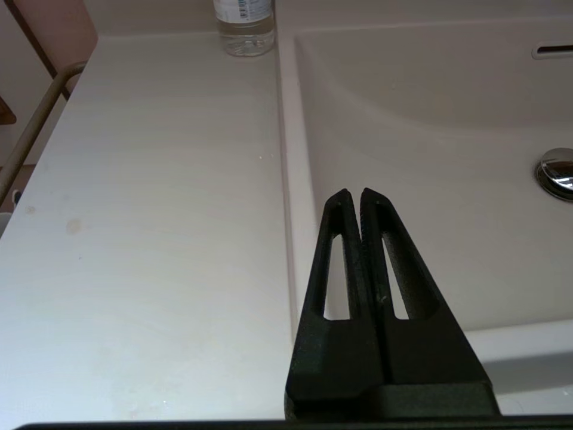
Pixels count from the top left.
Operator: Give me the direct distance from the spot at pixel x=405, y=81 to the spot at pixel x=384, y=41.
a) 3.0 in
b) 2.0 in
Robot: b
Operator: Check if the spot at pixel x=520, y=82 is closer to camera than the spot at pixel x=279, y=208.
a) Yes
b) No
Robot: b
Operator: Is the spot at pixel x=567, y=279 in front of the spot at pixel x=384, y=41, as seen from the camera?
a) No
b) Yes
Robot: b
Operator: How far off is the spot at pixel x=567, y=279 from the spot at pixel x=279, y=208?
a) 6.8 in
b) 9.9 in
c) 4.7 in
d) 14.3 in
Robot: b
